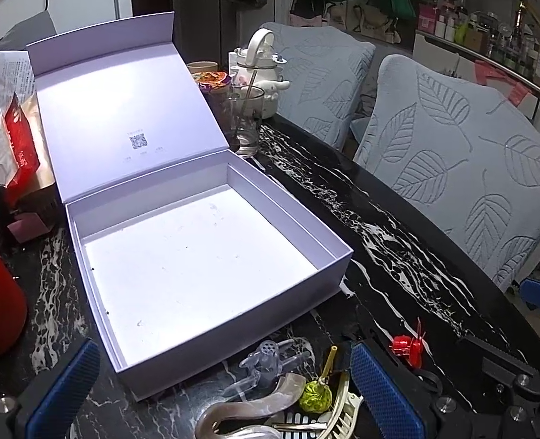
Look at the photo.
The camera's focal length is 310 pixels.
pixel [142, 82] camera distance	15 inches
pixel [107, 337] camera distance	7 inches
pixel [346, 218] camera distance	16 inches
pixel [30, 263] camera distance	11 inches
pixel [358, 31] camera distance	80 inches
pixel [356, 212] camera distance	16 inches
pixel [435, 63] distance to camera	53 inches
